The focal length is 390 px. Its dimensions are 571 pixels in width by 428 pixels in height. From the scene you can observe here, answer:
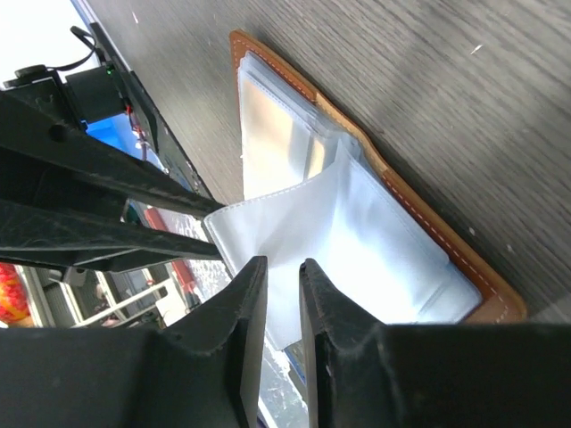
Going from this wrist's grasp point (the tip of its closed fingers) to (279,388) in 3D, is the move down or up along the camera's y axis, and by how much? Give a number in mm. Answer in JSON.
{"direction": "down", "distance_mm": 200}

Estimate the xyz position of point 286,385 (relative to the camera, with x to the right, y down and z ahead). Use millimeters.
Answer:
(2, 197, 439)

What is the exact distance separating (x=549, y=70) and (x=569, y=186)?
0.026 m

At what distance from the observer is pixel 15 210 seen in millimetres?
148

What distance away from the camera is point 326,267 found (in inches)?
6.39

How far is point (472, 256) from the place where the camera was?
106 mm

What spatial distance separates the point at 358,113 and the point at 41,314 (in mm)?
4254

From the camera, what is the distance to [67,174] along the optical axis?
0.562 feet

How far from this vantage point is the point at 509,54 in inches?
3.28

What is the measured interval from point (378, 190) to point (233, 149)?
0.161 metres

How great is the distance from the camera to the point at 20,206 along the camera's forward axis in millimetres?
149

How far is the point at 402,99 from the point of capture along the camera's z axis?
11.5 cm

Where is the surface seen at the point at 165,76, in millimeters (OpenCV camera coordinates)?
(-104, -120, 337)

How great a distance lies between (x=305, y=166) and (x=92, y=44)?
1.699ft

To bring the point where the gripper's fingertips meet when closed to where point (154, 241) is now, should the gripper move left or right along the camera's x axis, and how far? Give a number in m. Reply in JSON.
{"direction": "left", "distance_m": 0.054}

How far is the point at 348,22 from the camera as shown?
4.77 inches

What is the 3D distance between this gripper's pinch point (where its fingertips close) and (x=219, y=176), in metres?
0.192

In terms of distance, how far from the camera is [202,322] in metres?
0.082

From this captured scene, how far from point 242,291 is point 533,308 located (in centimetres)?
8.1

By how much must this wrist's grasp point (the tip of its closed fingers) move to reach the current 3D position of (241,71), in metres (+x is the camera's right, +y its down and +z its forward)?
(-0.017, -0.081, 0.018)

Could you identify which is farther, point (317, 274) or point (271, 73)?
point (271, 73)

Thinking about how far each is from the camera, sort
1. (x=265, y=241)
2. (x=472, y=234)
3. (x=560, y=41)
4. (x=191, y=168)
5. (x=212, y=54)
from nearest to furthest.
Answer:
(x=560, y=41)
(x=472, y=234)
(x=265, y=241)
(x=212, y=54)
(x=191, y=168)

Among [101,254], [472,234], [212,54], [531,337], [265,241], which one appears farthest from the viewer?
[212,54]

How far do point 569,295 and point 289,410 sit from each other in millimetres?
466

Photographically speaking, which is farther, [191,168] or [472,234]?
[191,168]

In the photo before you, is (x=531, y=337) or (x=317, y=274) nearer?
(x=531, y=337)

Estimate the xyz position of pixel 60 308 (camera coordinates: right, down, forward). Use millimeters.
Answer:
(-2156, 902, 3674)
